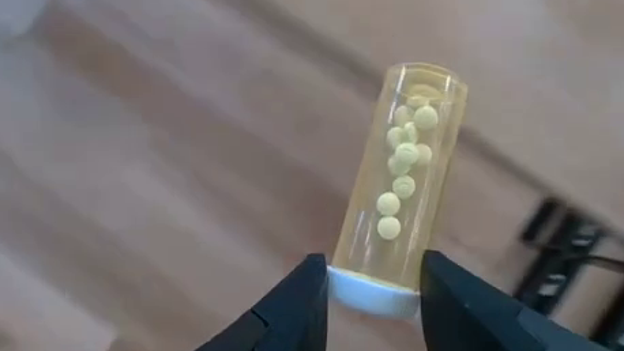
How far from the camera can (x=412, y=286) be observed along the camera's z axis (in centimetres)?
10.3

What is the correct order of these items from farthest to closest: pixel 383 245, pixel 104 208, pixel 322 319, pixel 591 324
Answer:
pixel 104 208, pixel 591 324, pixel 383 245, pixel 322 319

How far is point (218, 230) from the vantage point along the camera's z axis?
11.72 inches

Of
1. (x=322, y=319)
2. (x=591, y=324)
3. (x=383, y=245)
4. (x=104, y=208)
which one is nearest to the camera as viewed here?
(x=322, y=319)

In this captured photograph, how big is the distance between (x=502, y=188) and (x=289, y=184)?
0.455 ft

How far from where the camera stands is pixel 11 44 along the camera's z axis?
323 mm

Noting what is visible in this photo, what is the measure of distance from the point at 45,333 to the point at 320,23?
11.10 inches

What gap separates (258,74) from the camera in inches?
11.93

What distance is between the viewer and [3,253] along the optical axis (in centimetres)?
31.2

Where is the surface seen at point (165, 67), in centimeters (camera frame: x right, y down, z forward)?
(-10.0, -7.4, 31.0)

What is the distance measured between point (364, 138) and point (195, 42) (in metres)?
0.13

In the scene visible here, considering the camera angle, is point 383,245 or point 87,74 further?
point 87,74

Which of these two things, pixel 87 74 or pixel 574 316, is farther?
pixel 87 74

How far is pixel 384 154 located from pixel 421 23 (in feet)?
0.68

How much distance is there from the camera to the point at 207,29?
0.31m

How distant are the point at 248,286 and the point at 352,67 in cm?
16.1

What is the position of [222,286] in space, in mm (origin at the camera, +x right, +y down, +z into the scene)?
(-59, 74, 294)

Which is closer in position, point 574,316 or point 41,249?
point 574,316

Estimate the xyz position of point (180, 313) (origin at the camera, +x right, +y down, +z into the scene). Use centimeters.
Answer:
(-8.8, 9.3, 29.6)

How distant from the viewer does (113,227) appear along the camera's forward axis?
30.5 centimetres

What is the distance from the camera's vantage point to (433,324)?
0.09 metres

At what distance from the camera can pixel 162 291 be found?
0.979 ft

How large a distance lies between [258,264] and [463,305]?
23.0 centimetres
